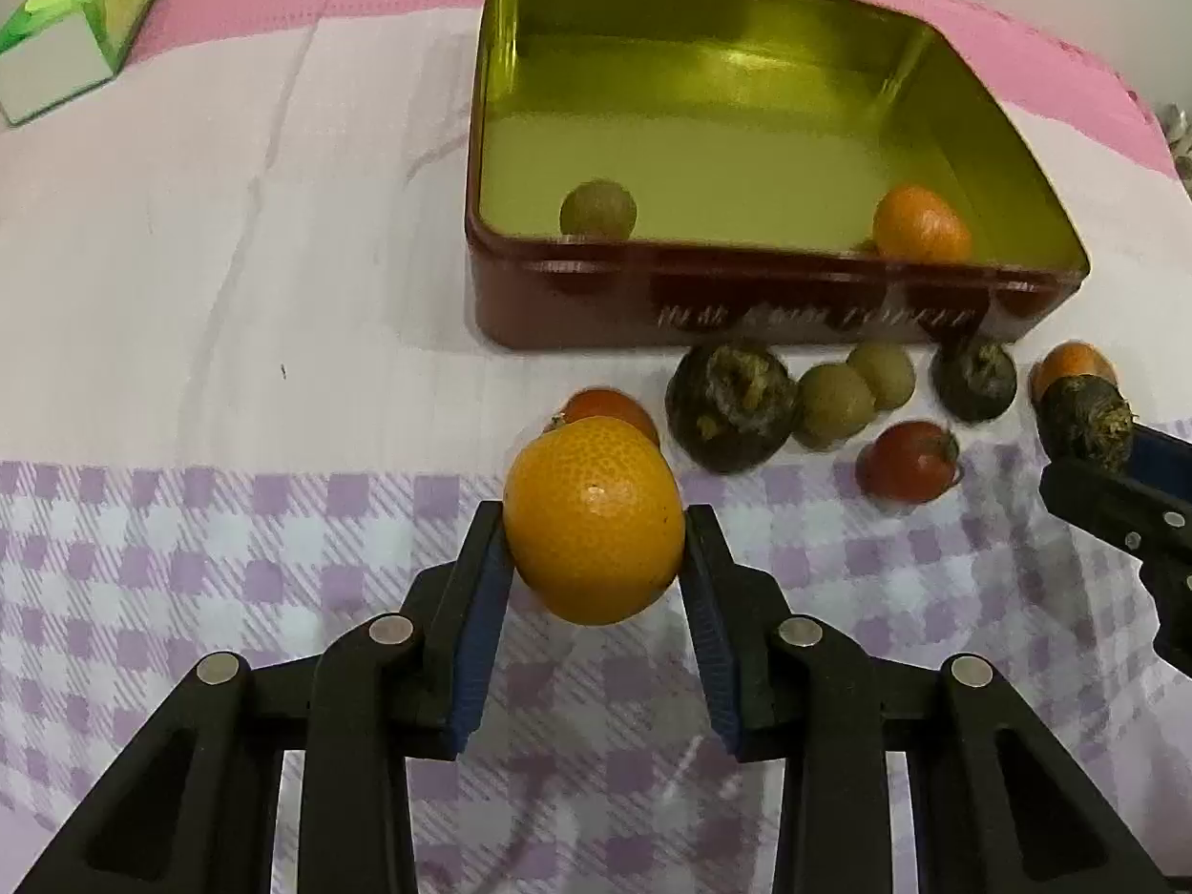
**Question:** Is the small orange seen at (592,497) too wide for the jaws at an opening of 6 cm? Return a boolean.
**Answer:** False

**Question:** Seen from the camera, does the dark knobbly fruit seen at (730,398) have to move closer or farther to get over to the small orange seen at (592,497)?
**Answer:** closer

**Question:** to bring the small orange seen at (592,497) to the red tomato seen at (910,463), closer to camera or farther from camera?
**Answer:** farther

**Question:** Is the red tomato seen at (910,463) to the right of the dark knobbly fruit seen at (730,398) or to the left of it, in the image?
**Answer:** right

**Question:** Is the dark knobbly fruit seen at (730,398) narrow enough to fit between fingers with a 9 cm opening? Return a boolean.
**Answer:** True

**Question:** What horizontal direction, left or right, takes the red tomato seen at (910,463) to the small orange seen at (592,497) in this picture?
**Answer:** left

